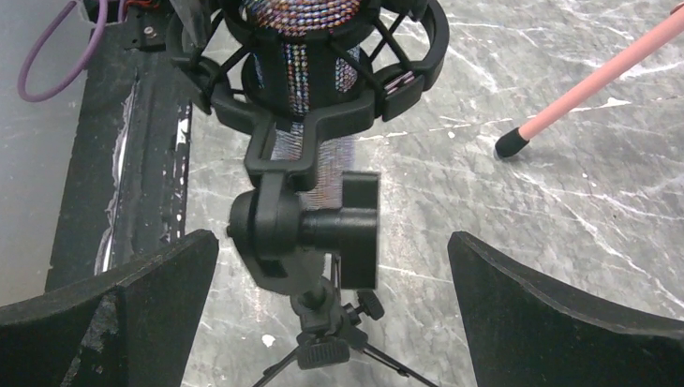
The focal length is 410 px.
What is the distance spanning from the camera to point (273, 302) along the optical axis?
13.10 inches

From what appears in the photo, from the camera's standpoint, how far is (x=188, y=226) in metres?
0.368

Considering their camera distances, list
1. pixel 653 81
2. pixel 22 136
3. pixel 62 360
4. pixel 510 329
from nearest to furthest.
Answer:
pixel 62 360 → pixel 510 329 → pixel 653 81 → pixel 22 136

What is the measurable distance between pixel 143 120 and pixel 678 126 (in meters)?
0.520

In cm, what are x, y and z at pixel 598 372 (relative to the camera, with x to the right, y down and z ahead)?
(4.0, 2.8, 6.2)

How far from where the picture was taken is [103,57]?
0.461 metres

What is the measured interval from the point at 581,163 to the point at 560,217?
0.196ft

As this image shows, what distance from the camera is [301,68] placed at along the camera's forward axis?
0.414 feet

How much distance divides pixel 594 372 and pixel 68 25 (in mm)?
610

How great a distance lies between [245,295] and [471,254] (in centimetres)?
25.3

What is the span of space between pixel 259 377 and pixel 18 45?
0.484 metres

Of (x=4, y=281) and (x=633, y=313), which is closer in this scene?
(x=633, y=313)

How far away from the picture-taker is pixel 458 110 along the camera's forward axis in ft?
1.303

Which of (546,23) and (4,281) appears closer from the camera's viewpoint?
(4,281)

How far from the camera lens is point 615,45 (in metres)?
0.416

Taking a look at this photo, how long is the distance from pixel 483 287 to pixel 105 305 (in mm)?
93

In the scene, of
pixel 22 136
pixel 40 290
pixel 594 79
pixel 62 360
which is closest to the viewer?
pixel 62 360

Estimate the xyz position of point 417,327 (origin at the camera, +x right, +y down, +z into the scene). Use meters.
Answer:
(0.058, 0.104, 0.315)

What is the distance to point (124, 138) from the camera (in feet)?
1.348

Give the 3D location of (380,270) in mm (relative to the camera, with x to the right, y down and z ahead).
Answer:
(32, 64, 338)

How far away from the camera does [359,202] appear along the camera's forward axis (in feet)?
0.325

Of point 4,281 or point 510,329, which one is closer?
point 510,329

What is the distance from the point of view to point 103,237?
36.6 centimetres
